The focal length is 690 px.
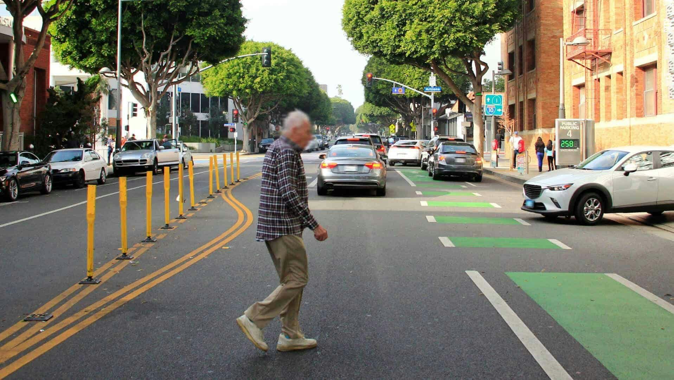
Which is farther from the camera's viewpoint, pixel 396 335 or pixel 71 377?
pixel 396 335

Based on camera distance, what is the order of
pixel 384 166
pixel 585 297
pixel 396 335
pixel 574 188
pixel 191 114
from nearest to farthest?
1. pixel 396 335
2. pixel 585 297
3. pixel 574 188
4. pixel 384 166
5. pixel 191 114

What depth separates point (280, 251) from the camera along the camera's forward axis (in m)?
5.25

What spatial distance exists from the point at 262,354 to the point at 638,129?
24.4m

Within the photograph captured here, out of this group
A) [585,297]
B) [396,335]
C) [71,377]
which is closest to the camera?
[71,377]

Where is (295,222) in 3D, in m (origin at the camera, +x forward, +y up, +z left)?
(5.27, -0.25, 0.32)

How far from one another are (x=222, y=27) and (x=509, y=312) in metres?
31.0

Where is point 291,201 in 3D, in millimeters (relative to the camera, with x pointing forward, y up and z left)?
(5160, -90, 339)

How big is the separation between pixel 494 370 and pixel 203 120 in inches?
2958

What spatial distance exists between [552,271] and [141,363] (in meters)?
5.64

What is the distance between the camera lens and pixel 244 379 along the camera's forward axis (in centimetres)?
484

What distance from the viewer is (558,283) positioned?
8.11m

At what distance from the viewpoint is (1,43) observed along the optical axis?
33281mm

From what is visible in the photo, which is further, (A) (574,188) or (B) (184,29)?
(B) (184,29)

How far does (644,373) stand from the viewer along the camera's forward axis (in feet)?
16.5

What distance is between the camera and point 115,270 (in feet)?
28.5

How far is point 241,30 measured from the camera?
1457 inches

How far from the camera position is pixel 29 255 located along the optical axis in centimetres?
981

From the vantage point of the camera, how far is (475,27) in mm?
34375

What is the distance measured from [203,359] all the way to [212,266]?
12.4 feet

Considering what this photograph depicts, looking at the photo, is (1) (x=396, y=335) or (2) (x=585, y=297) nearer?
(1) (x=396, y=335)

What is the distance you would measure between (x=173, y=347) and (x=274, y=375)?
3.51ft

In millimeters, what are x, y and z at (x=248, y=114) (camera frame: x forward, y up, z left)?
(66312, 7317, 8542)
